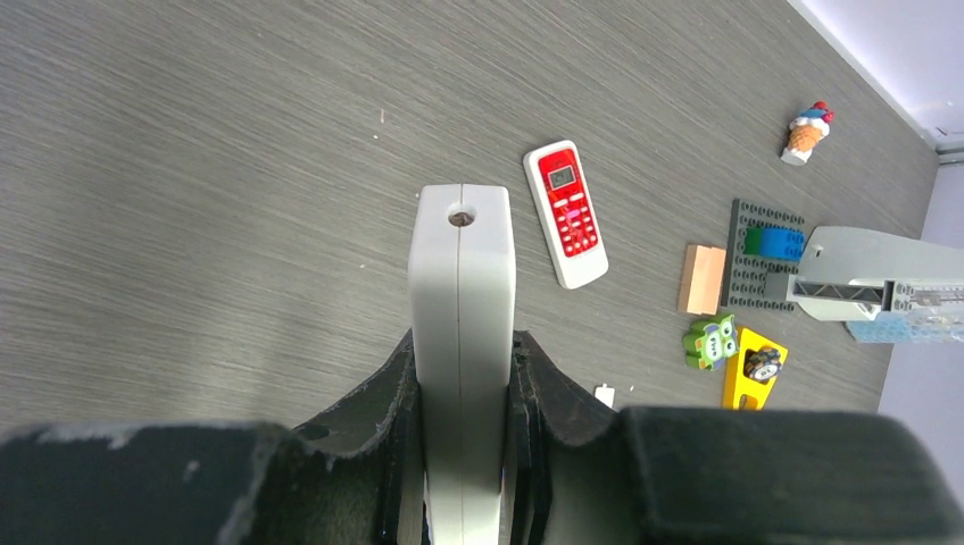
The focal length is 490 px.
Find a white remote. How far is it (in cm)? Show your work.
Location: (554, 167)
Endpoints: (547, 146), (587, 282)
Size in the image = sqrt((587 - 547)^2 + (282 - 146)^2) = 142 px
Physical size ≈ 13.2 cm
Distance from the camera = focal length * physical size / size in the image = 490 * 13.2 / 142 = 45.5 cm
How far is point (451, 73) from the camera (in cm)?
41.1
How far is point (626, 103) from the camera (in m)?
0.497
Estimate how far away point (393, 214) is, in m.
0.396
